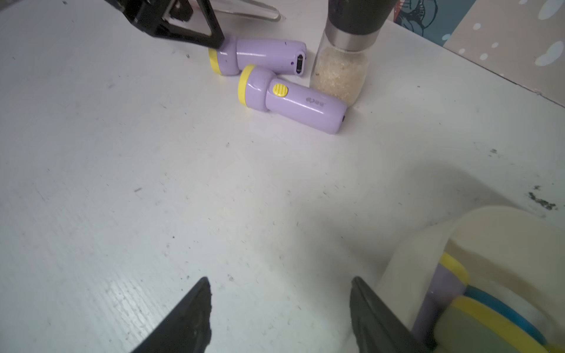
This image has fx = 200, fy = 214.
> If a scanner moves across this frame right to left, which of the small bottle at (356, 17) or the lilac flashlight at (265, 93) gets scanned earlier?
the small bottle
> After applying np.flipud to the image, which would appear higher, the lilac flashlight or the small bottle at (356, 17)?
the lilac flashlight
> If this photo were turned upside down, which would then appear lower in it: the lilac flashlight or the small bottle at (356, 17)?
the small bottle
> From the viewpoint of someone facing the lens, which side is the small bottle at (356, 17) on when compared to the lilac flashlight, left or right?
left
